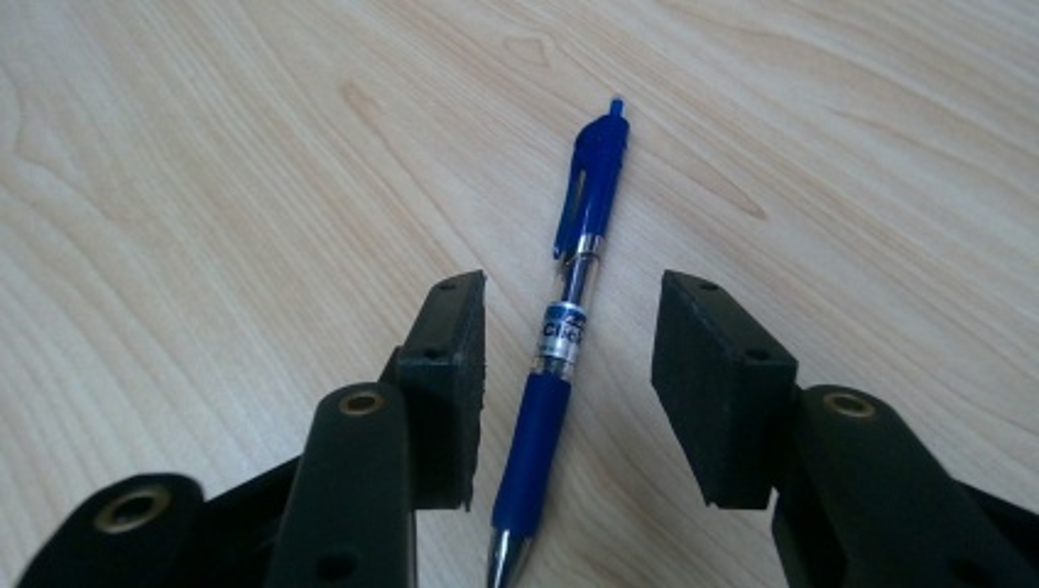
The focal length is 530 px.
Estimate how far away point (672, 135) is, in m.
0.174
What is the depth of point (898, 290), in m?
0.147
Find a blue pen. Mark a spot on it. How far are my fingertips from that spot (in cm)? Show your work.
Where the fingertips would meet: at (560, 324), depth ≈ 11.2 cm
Blue pen: at (601, 143), depth ≈ 16.4 cm
Ahead = object depth − fingertip depth = 16.4 − 11.2 = 5.2 cm
Right of the fingertips ≈ 1.7 cm
Down from the fingertips ≈ -5.3 cm
Straight-line distance = √(ahead² + right² + down²) = √(5.2² + 1.7² + (-5.3)²) = 7.6 cm
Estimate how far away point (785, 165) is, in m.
0.165
